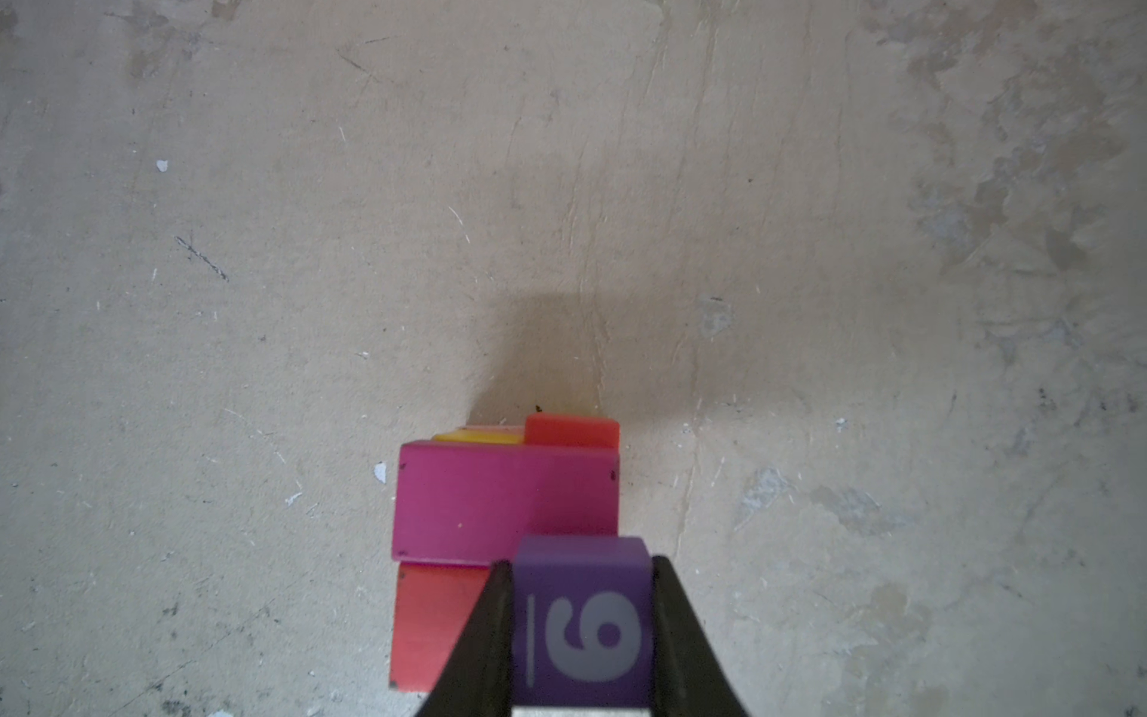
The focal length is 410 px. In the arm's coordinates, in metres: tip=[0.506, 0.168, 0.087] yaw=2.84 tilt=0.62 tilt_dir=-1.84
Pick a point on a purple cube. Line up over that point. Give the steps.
Purple cube: at (583, 634)
Spot straight below the gripper: (568, 586)
Gap right in the image ≈ 0.004 m
Gap up in the image ≈ 0.000 m
Image right, in the arm's axes = (cos(yaw), sin(yaw)) = (cos(2.84), sin(2.84)) = (-0.955, 0.297)
Image up, in the arm's axes = (-sin(yaw), cos(yaw)) = (-0.297, -0.955)
Move = gap right * image right + gap up * image up = 0.004 * (-0.955, 0.297) + 0.000 * (-0.297, -0.955) = (-0.004, 0.001) m
Target = tip + move = (0.506, 0.168) + (-0.004, 0.001) = (0.502, 0.169) m
Distance to move = sqrt((-0.004)^2 + 0.001^2) = 0.004 m
Lined up to begin with (within 0.02 m)? 0.004 < 0.02, so yes
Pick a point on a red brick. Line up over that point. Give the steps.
Red brick: at (434, 619)
Spot straight below the gripper: (568, 586)
Gap right in the image ≈ -0.035 m
Gap up in the image ≈ -0.012 m
Image right, in the arm's axes = (cos(yaw), sin(yaw)) = (cos(2.84), sin(2.84)) = (-0.955, 0.297)
Image up, in the arm's axes = (-sin(yaw), cos(yaw)) = (-0.297, -0.955)
Move = gap right * image right + gap up * image up = -0.035 * (-0.955, 0.297) + (-0.012) * (-0.297, -0.955) = (0.037, 0.001) m
Target = tip + move = (0.506, 0.168) + (0.037, 0.001) = (0.543, 0.169) m
Distance to move = sqrt(0.037^2 + 0.001^2) = 0.037 m
Lined up to begin with (within 0.02 m)? 0.037 >= 0.02, so no
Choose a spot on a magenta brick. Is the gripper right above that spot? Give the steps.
Magenta brick: at (503, 503)
Spot straight below the gripper: (568, 586)
Gap right in the image ≈ -0.017 m
Gap up in the image ≈ 0.016 m
Image right, in the arm's axes = (cos(yaw), sin(yaw)) = (cos(2.84), sin(2.84)) = (-0.955, 0.297)
Image up, in the arm's axes = (-sin(yaw), cos(yaw)) = (-0.297, -0.955)
Move = gap right * image right + gap up * image up = -0.017 * (-0.955, 0.297) + 0.016 * (-0.297, -0.955) = (0.011, -0.020) m
Target = tip + move = (0.506, 0.168) + (0.011, -0.020) = (0.517, 0.148) m
Distance to move = sqrt(0.011^2 + (-0.020)^2) = 0.023 m
Lined up (within 0.02 m)? 0.023 >= 0.02, so no
